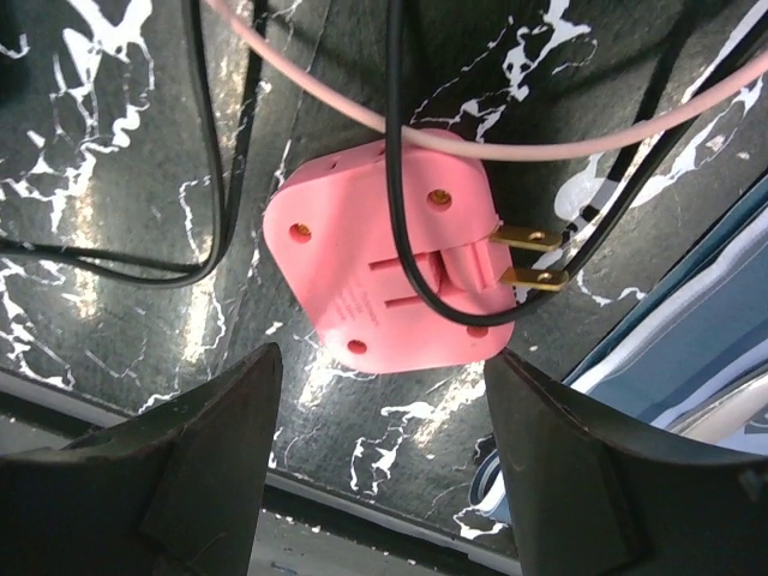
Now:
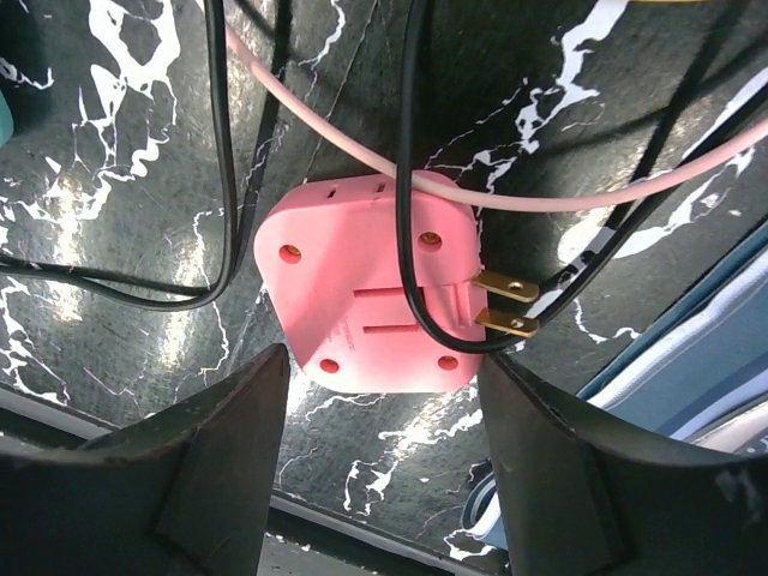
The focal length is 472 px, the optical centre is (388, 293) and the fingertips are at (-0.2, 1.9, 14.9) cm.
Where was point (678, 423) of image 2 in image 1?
[690, 389]
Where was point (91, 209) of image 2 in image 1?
[77, 184]
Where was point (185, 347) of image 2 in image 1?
[183, 326]
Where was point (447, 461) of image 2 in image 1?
[452, 436]
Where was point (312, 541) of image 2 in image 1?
[322, 522]
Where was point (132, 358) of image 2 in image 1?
[131, 338]
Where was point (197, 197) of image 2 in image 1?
[181, 166]
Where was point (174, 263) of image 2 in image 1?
[164, 237]
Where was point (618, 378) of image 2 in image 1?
[625, 342]
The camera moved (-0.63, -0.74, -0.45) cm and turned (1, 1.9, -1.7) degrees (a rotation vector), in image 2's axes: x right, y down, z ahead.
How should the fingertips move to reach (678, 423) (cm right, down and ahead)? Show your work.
Same point in image 1: (690, 389)
Lens distortion: small
Corrected for the turn = (690, 389) rotated by (-1, -1.9, 1.7) degrees = (666, 404)
Parallax in y = 404 - 423 = -19 px
Pixels from centre = 404 - 293 = 111 px
Depth = (focal length × move down - pixels from centre × move ahead) / parallax = (472 × (-0.74) - 111 × (-0.45)) / (-19) = (-349.28 - (-49.95)) / (-19) = -299.33 / (-19) = 15.8 cm
Right of the camera ≈ 9.9 cm
Down from the camera ≈ 4.4 cm
Offset = (right, down, depth) - fingertips = (9.9, 4.4, 15.8) - (-0.2, 1.9, 14.9) = (10.1, 2.5, 0.9) cm
If I closed now, would that point be between the fingertips? no
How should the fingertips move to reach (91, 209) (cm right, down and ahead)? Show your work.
Same point in image 1: (77, 184)
Lens distortion: small
Corrected for the turn = (77, 184) rotated by (-1, -1.9, 1.7) degrees = (59, 181)
Parallax in x = 59 - 91 = -32 px
Pixels from centre = 59 - 388 = -329 px
Depth = (focal length × move right - pixels from centre × move ahead) / parallax = (472 × (-0.63) - (-329) × (-0.45)) / (-32) = (-297.36 - 148.05) / (-32) = -445.41 / (-32) = 13.9 cm
Right of the camera ≈ -8.9 cm
Down from the camera ≈ -2.5 cm
Offset = (right, down, depth) - fingertips = (-8.9, -2.5, 13.9) - (-0.2, 1.9, 14.9) = (-8.7, -4.4, -1.0) cm
If I closed now, would that point be between the fingertips? no
